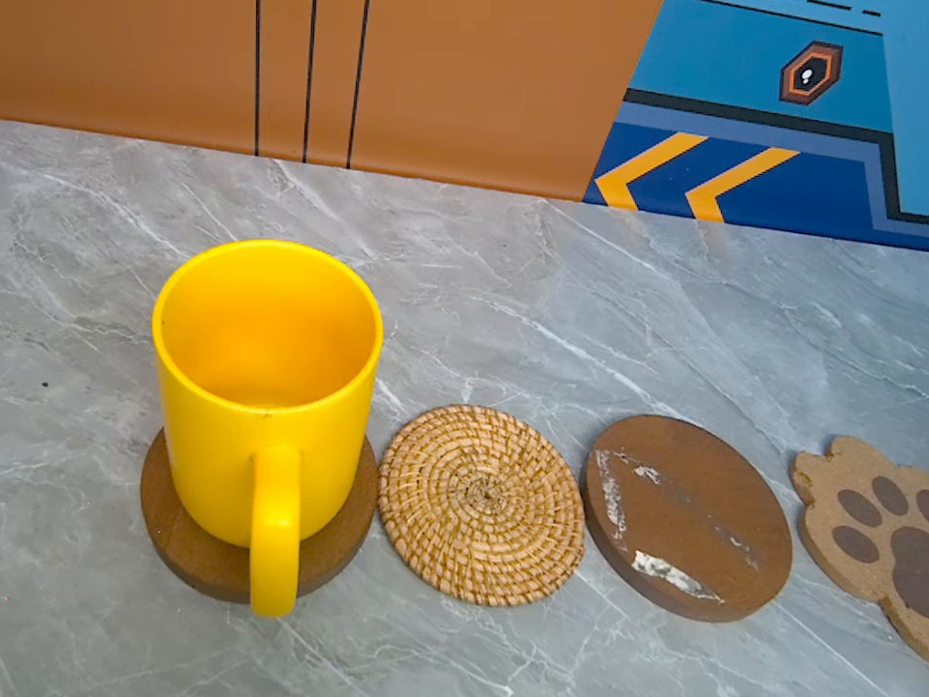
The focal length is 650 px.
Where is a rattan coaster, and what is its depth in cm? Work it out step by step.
Position in the image: (476, 485)
Endpoints: (379, 506), (581, 506)
Apparent size = 581 - 379 = 202 px
Actual size ~ 10.4 cm
Depth = focal length * actual size / apparent size = 650 * 10.4 / 202 = 33.5 cm
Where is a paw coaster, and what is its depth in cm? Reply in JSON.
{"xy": [888, 530], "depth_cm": 35.8}
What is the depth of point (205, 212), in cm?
43.7
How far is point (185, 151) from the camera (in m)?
0.478
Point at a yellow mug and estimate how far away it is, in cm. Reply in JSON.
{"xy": [264, 316], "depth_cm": 27.5}
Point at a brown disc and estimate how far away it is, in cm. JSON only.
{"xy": [689, 525], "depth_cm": 33.0}
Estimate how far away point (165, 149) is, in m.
0.474
